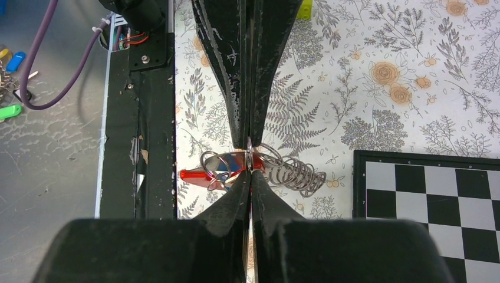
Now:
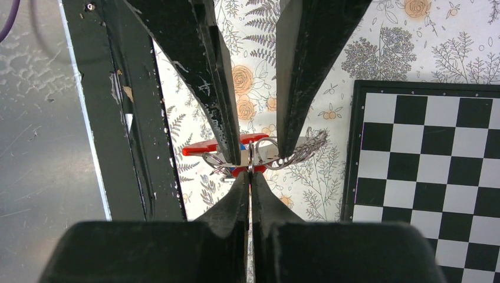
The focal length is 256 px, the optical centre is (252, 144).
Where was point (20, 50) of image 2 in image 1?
[61, 117]
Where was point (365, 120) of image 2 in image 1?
[367, 187]
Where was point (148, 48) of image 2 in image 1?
[170, 119]
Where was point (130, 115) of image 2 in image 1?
[141, 176]
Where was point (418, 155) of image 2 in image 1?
[426, 225]
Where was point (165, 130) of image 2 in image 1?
[173, 191]
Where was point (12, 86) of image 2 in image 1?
[42, 145]
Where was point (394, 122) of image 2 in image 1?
[396, 190]
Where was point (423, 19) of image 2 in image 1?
[407, 104]
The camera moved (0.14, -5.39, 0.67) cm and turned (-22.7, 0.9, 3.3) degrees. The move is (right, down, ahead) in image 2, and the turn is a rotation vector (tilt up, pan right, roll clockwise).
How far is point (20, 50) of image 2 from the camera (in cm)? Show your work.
In image 1: (61, 117)
Lens distortion: small
Corrected for the turn = (61, 117) rotated by (22.7, -0.9, -3.3) degrees = (26, 16)
Shift in y = 16 - 50 = -34 px
Pixels from centre = 16 - 144 = -128 px
Depth = (focal length * move down - pixels from centre * move ahead) / shift = (256 * (-5.39) - (-128) * 0.67) / (-34) = (-1379.84 - (-85.76)) / (-34) = -1294.08 / (-34) = 38.1 cm
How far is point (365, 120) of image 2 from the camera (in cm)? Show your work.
In image 1: (367, 187)
Lens distortion: small
Corrected for the turn = (367, 187) rotated by (22.7, -0.9, -3.3) degrees = (363, 77)
Shift in y = 77 - 120 = -43 px
Pixels from centre = 77 - 144 = -67 px
Depth = (focal length * move down - pixels from centre * move ahead) / shift = (256 * (-5.39) - (-67) * 0.67) / (-43) = (-1379.84 - (-44.89)) / (-43) = -1334.95 / (-43) = 31.0 cm
